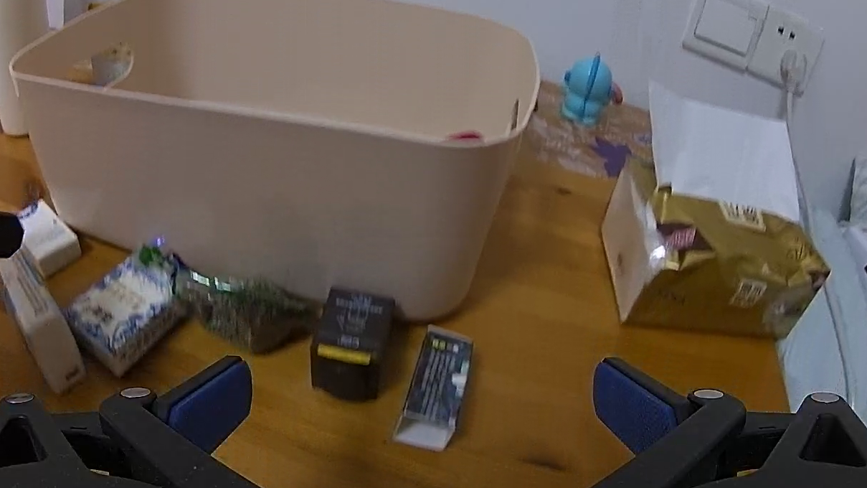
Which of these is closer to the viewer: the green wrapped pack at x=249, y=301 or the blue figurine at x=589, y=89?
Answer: the green wrapped pack
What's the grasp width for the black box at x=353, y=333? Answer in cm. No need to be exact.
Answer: ~3 cm
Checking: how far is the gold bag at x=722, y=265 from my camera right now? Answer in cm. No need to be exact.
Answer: ~27 cm
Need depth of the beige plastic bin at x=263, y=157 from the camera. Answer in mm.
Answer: ~214 mm
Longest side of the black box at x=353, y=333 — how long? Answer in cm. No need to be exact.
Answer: ~5 cm
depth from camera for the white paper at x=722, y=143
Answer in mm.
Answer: ~326 mm
